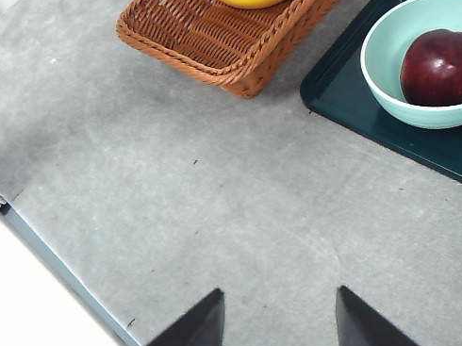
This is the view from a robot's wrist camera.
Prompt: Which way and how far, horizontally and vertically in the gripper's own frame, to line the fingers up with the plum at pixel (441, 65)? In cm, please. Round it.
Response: right by 12, up by 5

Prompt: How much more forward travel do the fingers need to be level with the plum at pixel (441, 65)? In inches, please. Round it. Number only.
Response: 9

